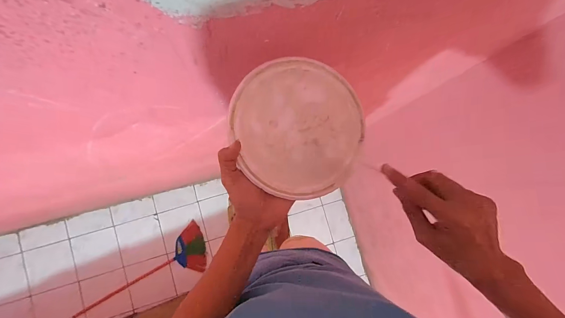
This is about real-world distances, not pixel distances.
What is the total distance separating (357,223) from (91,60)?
6.845 feet

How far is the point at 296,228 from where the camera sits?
2.123 metres

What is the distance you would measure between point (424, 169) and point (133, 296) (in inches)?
87.92

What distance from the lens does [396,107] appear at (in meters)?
1.055

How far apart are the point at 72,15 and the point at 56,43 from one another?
0.162ft

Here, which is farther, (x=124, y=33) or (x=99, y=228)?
(x=99, y=228)

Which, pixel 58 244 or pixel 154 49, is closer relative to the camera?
pixel 154 49

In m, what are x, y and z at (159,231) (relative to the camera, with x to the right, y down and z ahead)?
(-0.958, 0.568, 2.074)

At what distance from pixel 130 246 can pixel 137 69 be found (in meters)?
2.106

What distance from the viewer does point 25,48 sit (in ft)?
0.844

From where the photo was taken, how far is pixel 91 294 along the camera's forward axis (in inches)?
76.57

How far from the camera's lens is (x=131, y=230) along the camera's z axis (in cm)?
204.3

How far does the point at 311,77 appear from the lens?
34.2 centimetres

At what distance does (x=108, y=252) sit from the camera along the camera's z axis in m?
2.002

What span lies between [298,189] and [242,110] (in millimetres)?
121

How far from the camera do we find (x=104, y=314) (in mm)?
2013

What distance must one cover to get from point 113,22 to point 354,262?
7.509 ft

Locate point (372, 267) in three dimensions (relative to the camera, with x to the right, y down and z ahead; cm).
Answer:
(69.9, 85.0, 207.8)

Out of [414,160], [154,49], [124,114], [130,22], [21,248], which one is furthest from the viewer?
[21,248]

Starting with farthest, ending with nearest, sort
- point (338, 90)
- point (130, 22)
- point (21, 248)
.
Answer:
point (21, 248) > point (338, 90) > point (130, 22)

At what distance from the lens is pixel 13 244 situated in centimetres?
194.4

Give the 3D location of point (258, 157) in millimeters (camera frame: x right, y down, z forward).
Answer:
(-30, -1, 326)

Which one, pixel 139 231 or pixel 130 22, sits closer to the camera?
pixel 130 22
